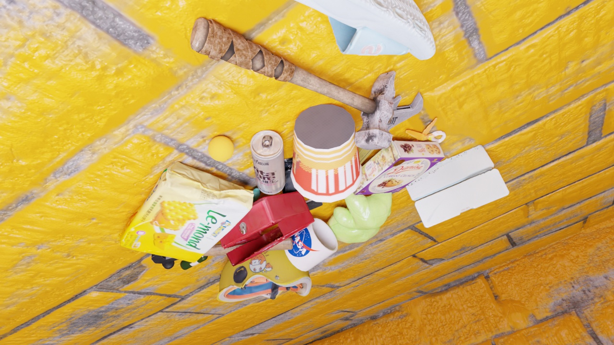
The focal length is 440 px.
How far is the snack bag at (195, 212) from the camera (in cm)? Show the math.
Edges: (120, 243), (253, 192)
Actual size across the view ≈ 25.5 cm
Apparent size = √((253 - 120)² + (243 - 192)²) = 142 px
Distance from the camera = focal length · actual size / apparent size = 440 · 25.5 / 142 = 79.0 cm
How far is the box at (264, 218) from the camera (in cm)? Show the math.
Edges: (221, 246), (305, 201)
Actual size across the view ≈ 18.6 cm
Apparent size = √((305 - 221)² + (246 - 201)²) = 95 px
Distance from the camera = focal length · actual size / apparent size = 440 · 18.6 / 95 = 86.1 cm
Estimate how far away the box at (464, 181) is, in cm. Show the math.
Edges: (414, 205), (498, 170)
Actual size across the view ≈ 20.4 cm
Apparent size = √((498 - 414)² + (205 - 170)²) = 91 px
Distance from the camera = focal length · actual size / apparent size = 440 · 20.4 / 91 = 98.6 cm
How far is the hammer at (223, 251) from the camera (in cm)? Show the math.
Edges: (155, 263), (291, 240)
Actual size across the view ≈ 30.5 cm
Apparent size = √((291 - 155)² + (263 - 240)²) = 138 px
Distance from the camera = focal length · actual size / apparent size = 440 · 30.5 / 138 = 97.2 cm
